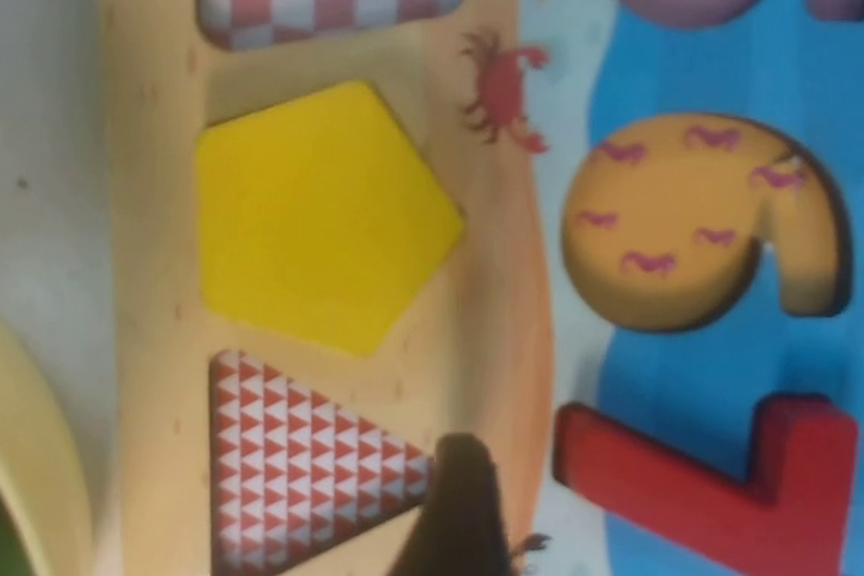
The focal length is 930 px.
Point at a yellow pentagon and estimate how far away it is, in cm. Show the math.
Position in the image: (328, 222)
Opposite edges: (281, 105), (365, 355)
Apparent size = sqrt((365 - 281)**2 + (355 - 105)**2) = 264 px
True size ~ 3.4 cm
Distance = focal length * true size / apparent size = 930 * 3.4 / 264 = 12.0 cm
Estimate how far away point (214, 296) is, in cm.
12.2
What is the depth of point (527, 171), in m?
0.12
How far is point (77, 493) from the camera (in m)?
0.12
